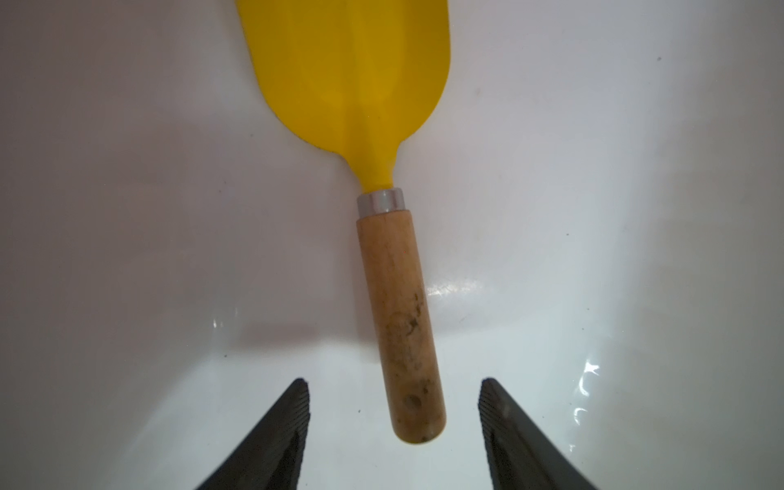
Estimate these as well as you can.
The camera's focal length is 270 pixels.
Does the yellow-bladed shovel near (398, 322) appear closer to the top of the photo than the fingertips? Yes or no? Yes
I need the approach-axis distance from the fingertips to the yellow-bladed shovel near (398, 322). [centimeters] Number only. 1.3
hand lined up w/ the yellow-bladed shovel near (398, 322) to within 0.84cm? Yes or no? No
